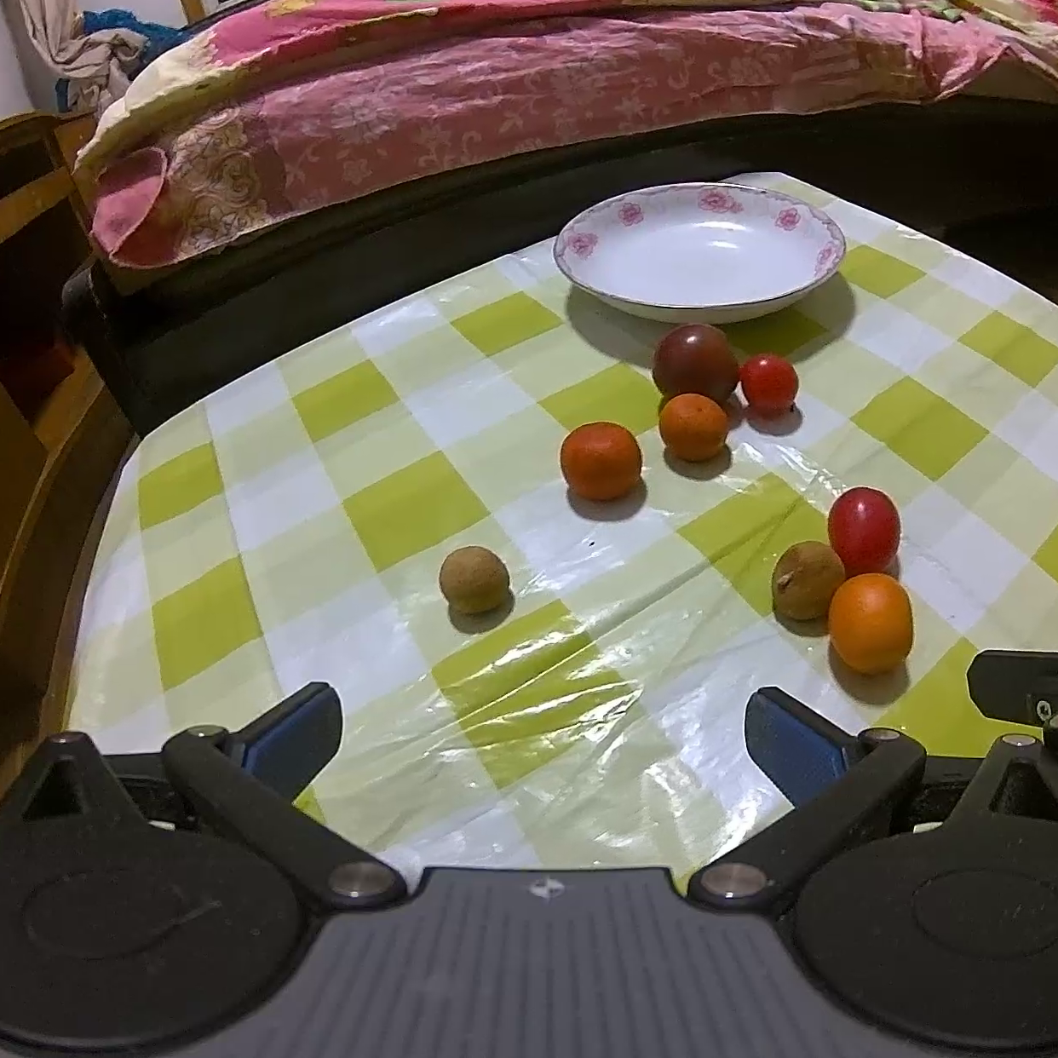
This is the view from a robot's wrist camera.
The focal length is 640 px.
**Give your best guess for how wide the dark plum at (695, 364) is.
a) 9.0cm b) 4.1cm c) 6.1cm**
b

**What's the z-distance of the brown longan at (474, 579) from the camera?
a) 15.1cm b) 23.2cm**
b

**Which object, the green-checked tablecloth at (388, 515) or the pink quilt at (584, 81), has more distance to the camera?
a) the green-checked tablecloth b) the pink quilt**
b

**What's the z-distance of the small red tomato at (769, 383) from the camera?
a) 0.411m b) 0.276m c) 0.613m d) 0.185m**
b

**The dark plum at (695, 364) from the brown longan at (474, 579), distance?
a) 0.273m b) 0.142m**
b

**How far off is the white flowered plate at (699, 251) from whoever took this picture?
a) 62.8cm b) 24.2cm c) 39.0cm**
c

